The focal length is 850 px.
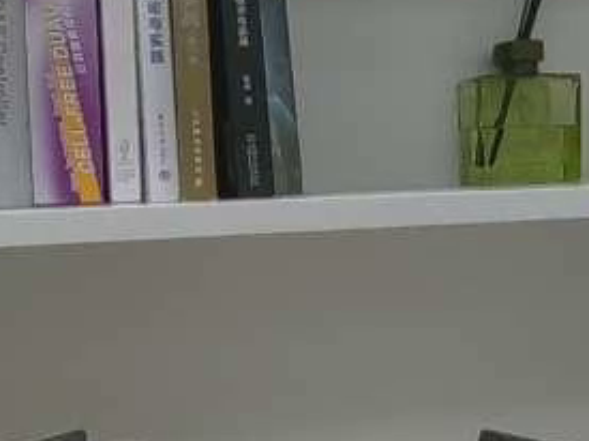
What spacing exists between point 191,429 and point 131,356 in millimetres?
79

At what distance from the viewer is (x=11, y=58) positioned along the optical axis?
487 millimetres

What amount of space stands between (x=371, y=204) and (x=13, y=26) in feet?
0.865

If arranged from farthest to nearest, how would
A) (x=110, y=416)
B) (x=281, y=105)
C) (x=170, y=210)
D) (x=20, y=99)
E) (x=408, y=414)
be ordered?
(x=408, y=414), (x=110, y=416), (x=281, y=105), (x=20, y=99), (x=170, y=210)

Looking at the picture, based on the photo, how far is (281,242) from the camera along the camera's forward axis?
61.6 centimetres

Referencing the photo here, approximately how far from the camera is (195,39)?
0.480m

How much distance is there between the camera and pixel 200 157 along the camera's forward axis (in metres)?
0.482

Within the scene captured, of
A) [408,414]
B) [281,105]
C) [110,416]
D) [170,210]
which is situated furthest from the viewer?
[408,414]

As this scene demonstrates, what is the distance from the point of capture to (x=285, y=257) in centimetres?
70.0

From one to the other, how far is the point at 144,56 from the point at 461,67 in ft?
1.111

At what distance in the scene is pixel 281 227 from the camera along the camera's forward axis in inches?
15.78

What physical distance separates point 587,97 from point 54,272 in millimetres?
484

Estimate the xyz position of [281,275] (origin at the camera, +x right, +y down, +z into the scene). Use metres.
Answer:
(-0.011, 0.046, 0.700)

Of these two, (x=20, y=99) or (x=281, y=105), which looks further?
(x=281, y=105)

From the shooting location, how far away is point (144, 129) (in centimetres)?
48.7

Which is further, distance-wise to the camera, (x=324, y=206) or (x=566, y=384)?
(x=566, y=384)

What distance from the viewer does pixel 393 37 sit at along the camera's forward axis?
0.714 metres

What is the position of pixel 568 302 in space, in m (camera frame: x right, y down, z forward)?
(0.244, 0.074, 0.766)

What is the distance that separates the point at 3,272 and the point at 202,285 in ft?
0.518

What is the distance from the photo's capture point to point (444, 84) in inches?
28.64

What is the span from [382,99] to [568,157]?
16.1cm

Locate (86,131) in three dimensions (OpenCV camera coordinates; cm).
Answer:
(-12.2, -5.2, 48.8)

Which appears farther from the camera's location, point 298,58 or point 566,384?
point 566,384
